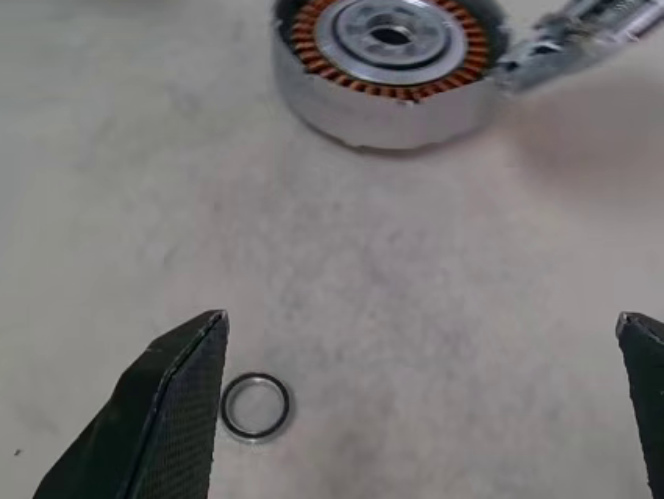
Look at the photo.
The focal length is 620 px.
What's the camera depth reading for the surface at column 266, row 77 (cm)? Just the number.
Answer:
24.4
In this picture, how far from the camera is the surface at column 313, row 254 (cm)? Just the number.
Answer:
19.3
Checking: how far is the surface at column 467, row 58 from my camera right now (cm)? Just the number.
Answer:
22.1
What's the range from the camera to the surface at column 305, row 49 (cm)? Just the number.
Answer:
21.7
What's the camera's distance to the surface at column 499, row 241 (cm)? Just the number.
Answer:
20.3
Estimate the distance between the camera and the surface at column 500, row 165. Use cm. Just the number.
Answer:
22.5
